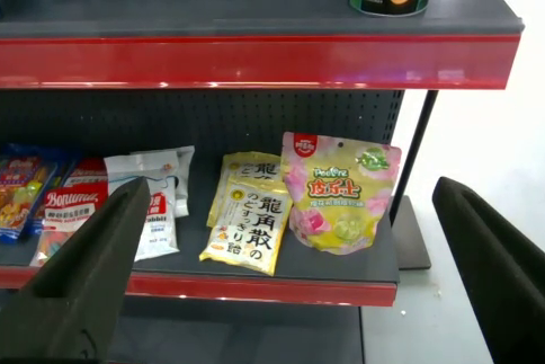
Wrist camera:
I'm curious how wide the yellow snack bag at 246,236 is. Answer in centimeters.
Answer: 11.7 cm
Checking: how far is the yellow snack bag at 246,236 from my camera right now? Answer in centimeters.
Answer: 63.8 cm
